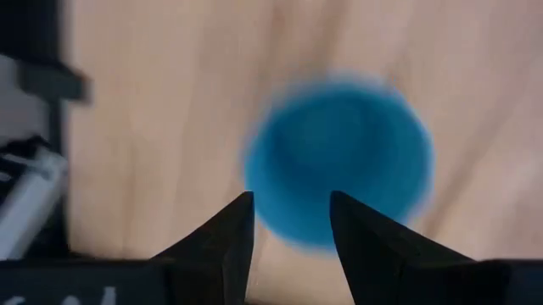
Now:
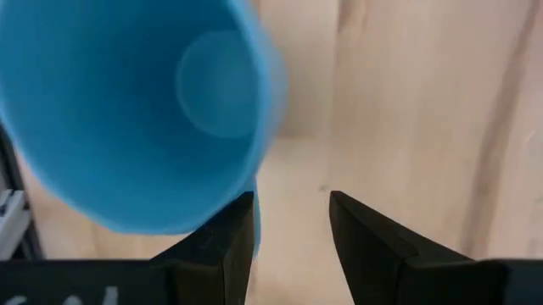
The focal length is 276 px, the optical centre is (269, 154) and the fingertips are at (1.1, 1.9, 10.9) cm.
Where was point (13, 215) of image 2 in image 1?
[57, 180]
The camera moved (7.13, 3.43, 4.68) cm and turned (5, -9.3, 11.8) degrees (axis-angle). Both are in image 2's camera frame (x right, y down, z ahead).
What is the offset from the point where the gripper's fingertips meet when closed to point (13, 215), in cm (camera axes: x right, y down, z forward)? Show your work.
Same point in image 1: (57, 180)
Lens distortion: small
Without the rotation = (57, 180) rotated by (-5, 9.3, -11.8) degrees = (129, 236)
Disparity in x = 129 − 13 = 116 px
Pixels from centre = 129 − 269 = -140 px
Depth = (focal length × move right − pixels from centre × move ahead) ÷ disparity = (276 × 7.13 − (-140) × 4.68) ÷ 116 = (1967.88 − (-655.2)) ÷ 116 = 2623.08 ÷ 116 = 22.6 cm
Right of the camera ≈ -21.3 cm
Down from the camera ≈ 5.1 cm
From the fingertips = (right, down, depth) − fingertips = (-21.3, 5.1, 22.6) − (1.1, 1.9, 10.9) = (-22.4, 3.2, 11.7) cm
Would closing now pinch that exact spot? no
